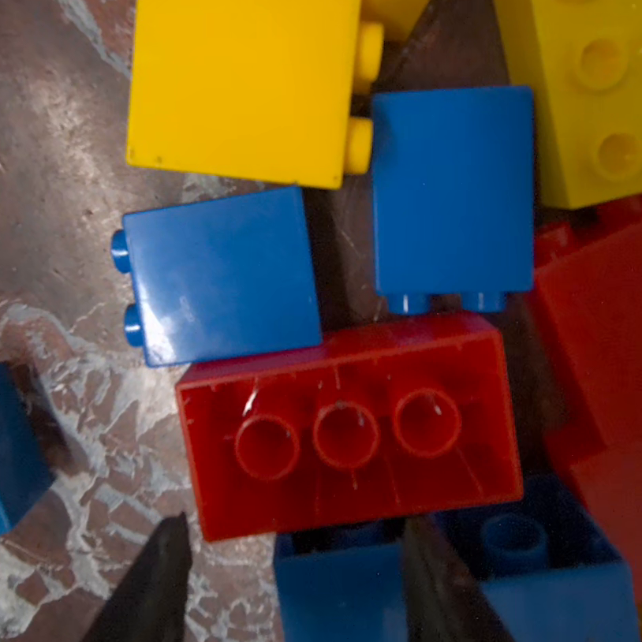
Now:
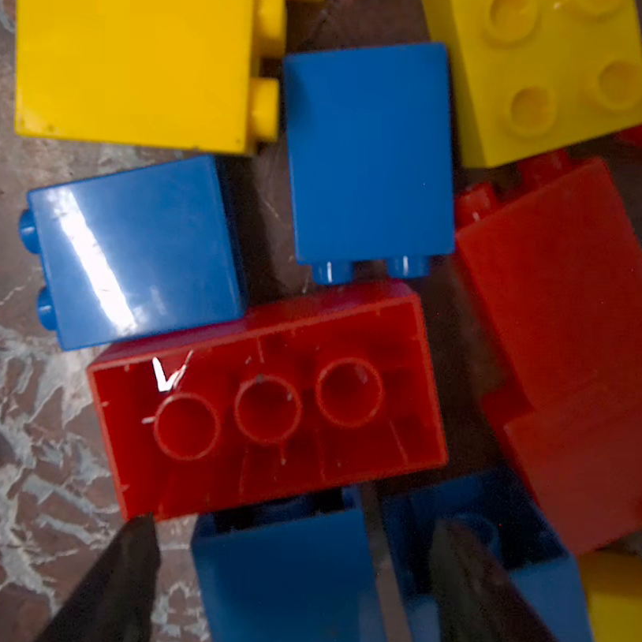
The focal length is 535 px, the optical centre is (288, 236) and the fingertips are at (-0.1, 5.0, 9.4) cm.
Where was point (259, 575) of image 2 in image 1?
[330, 598]
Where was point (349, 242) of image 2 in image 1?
[428, 275]
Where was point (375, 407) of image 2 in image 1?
[451, 439]
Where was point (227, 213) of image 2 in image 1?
[311, 243]
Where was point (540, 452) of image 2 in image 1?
[609, 492]
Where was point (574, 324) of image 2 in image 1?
out of view
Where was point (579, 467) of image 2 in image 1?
out of view
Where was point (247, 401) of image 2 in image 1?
[325, 426]
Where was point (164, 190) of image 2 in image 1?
[251, 219]
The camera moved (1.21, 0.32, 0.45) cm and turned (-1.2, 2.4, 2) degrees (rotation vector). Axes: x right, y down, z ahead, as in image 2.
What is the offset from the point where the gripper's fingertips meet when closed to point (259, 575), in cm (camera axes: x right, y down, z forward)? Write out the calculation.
Match in image 1: (330, 598)
Lens distortion: small
With the camera's turn undone = (330, 598) rotated by (1.2, -2.4, -2) degrees = (319, 580)
Shift in x = 319 − 259 = 60 px
Pixels from centre = 319 − 288 = 31 px
Depth = (focal length × move right − pixels from centre × move ahead) / shift = (535 × 1.21 − 31 × 0.45) / 60 = (647.35 − 13.95) / 60 = 633.4 / 60 = 10.6 cm
Right of the camera ≈ -0.6 cm
Down from the camera ≈ 6.3 cm
Offset = (right, down, depth) − fingertips = (-0.6, 6.3, 10.6) − (-0.1, 5.0, 9.4) = (-0.5, 1.3, 1.2) cm
Would the fingertips close on that exact spot? maybe
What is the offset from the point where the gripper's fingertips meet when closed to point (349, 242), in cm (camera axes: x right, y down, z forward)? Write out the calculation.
Match in image 1: (428, 275)
Lens distortion: small
With the camera's turn undone = (428, 275) rotated by (1.2, -2.4, -2) degrees = (405, 259)
Shift in x = 405 − 349 = 56 px
Pixels from centre = 405 − 288 = 117 px
Depth = (focal length × move right − pixels from centre × move ahead) / shift = (535 × 1.21 − 117 × 0.45) / 56 = (647.35 − 52.65) / 56 = 594.7 / 56 = 10.6 cm
Right of the camera = (x − centre x) × depth / focal length = (349 − 288) × 10.6 / 535 = 1.2 cm
Down from the camera = (y − centre y) × depth / focal length = (242 − 236) × 10.6 / 535 = 0.1 cm
Offset = (right, down, depth) − fingertips = (1.2, 0.1, 10.6) − (-0.1, 5.0, 9.4) = (1.3, -4.9, 1.2) cm
Would the fingertips close on that exact spot? no
